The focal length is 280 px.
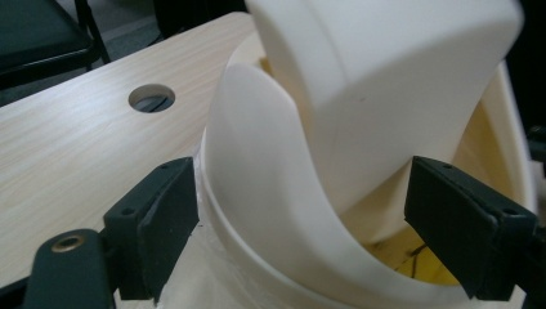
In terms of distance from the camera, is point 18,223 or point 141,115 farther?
point 141,115

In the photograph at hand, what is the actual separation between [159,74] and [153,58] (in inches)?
1.34

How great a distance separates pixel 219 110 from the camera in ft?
0.294

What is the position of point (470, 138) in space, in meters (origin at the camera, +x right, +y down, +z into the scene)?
(0.098, -0.008, 0.137)

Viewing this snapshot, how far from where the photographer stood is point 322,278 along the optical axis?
77mm

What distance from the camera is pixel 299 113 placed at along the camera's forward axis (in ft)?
0.243

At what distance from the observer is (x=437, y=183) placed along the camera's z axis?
0.081m

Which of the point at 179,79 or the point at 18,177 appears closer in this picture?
the point at 18,177

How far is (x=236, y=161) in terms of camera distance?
8.2cm

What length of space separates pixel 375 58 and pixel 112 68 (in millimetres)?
354

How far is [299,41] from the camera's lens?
70mm

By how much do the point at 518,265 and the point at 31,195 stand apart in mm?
298

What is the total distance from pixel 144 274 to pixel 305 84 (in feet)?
0.196

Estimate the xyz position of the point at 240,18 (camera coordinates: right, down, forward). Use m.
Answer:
(-0.055, -0.226, 0.463)

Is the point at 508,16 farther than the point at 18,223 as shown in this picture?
No

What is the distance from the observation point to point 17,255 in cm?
19.6

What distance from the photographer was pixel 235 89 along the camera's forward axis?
0.084m

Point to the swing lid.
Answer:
(388, 84)
